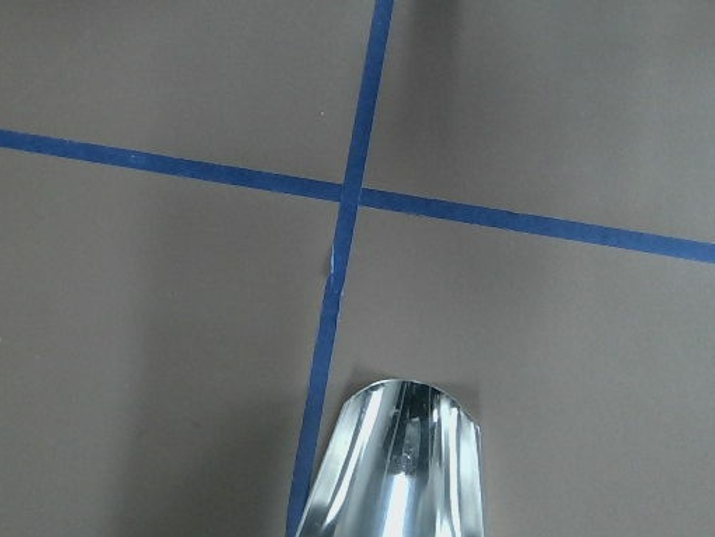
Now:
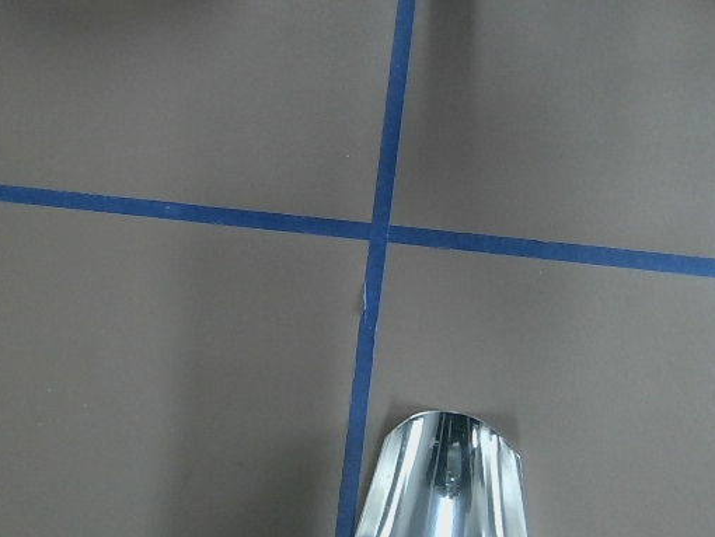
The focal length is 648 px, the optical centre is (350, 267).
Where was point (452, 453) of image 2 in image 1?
[411, 428]
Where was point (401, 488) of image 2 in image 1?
[358, 455]
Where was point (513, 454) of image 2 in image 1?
[473, 426]
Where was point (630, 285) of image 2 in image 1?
[601, 262]
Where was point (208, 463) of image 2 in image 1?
[162, 422]
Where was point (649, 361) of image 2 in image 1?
[616, 339]
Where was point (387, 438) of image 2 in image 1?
[346, 404]
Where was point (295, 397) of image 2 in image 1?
[255, 359]
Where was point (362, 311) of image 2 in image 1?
[329, 275]
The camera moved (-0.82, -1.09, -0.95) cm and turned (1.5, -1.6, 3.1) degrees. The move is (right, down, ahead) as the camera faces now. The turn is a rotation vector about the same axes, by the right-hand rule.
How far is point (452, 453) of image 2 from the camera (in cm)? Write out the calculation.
Match in image 1: (411, 428)
Lens distortion: small
With the camera's turn undone = (411, 428) rotated by (-1.5, 1.6, -3.1) degrees = (439, 443)
Parallax in x = 439 - 452 = -13 px
Pixels from centre = 439 - 350 = 89 px
Depth = (focal length * move right - pixels from centre * move ahead) / parallax = (648 * (-0.82) - 89 * (-0.95)) / (-13) = (-531.36 - (-84.55)) / (-13) = -446.81 / (-13) = 34.4 cm
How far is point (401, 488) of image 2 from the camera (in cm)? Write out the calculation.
Match in image 1: (358, 455)
Lens distortion: small
With the camera's turn undone = (358, 455) rotated by (-1.5, 1.6, -3.1) degrees = (387, 473)
Parallax in y = 473 - 488 = -15 px
Pixels from centre = 473 - 267 = 206 px
Depth = (focal length * move down - pixels from centre * move ahead) / parallax = (648 * (-1.09) - 206 * (-0.95)) / (-15) = (-706.32 - (-195.7)) / (-15) = -510.62 / (-15) = 34.0 cm
